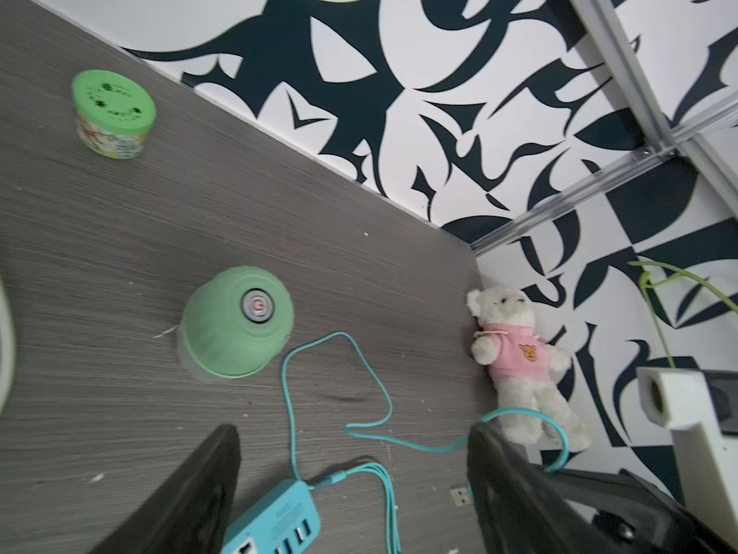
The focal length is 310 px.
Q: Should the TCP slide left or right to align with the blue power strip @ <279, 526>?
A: left
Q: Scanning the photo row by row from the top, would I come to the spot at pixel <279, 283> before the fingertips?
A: yes
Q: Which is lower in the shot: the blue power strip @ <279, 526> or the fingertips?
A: the blue power strip @ <279, 526>
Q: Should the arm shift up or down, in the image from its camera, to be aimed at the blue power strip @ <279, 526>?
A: down
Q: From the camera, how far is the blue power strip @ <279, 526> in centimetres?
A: 28.0 centimeters
